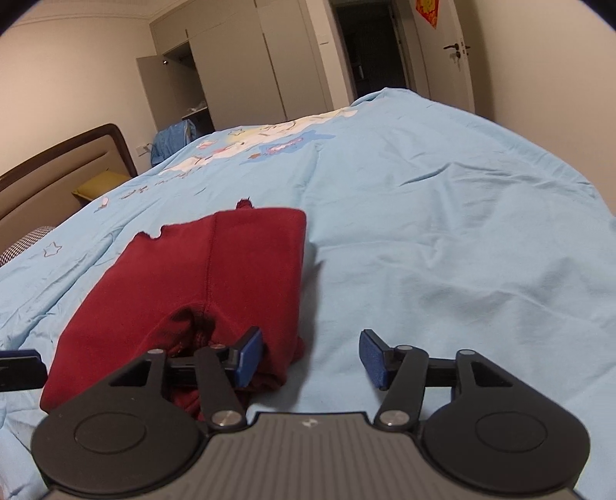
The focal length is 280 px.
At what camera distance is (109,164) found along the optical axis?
5.690 feet

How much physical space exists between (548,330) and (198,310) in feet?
0.728

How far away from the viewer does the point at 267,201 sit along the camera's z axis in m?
0.440

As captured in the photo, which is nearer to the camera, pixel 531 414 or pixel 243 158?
pixel 531 414

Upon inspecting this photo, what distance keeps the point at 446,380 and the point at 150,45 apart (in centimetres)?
382.7

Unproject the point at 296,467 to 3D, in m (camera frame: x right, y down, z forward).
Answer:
(-0.003, 0.039, 0.044)

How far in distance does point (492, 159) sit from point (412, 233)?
247 millimetres

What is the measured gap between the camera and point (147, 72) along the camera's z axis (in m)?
2.227

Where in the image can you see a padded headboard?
(58,173)

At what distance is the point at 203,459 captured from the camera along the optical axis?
0.044 metres

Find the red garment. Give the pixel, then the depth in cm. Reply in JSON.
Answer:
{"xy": [216, 277], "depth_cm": 22.1}

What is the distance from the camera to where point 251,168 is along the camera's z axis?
673 millimetres

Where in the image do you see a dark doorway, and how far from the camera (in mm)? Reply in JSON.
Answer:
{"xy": [370, 50], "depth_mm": 3267}

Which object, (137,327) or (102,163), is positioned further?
(102,163)

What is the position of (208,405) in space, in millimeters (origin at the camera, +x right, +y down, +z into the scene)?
(-26, 35, 62)

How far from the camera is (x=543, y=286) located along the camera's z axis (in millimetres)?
153

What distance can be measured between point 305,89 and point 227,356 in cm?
296.1

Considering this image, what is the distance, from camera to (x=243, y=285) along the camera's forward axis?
211 millimetres

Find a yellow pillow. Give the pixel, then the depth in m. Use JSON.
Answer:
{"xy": [96, 185], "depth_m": 1.504}

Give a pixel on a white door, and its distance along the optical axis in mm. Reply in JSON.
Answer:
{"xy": [451, 54], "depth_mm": 1548}

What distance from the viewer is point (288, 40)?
2.171m

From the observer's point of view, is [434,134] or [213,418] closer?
[213,418]
